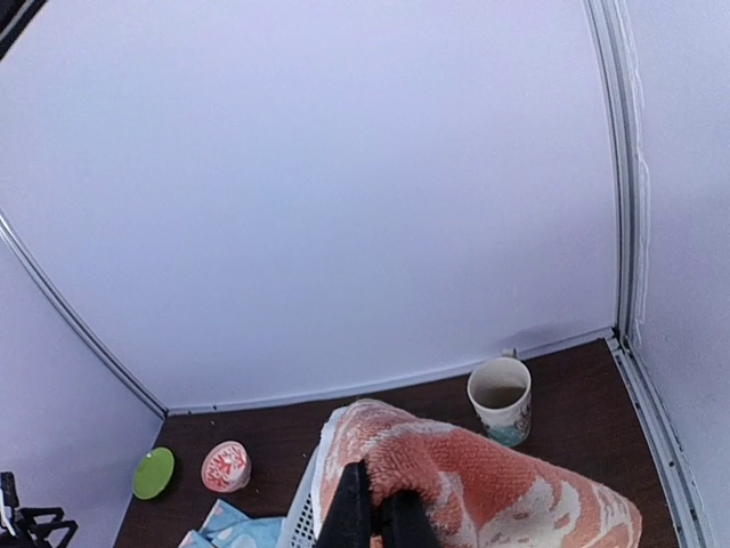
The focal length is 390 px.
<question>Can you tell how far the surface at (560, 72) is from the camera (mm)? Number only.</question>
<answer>410</answer>
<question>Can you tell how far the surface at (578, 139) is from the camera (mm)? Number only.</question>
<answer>459</answer>
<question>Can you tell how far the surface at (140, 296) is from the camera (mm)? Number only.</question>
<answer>721</answer>
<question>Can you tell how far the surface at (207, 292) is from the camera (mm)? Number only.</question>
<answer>692</answer>
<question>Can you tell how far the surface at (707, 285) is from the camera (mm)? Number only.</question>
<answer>329</answer>
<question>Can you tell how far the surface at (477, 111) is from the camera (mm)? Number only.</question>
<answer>458</answer>
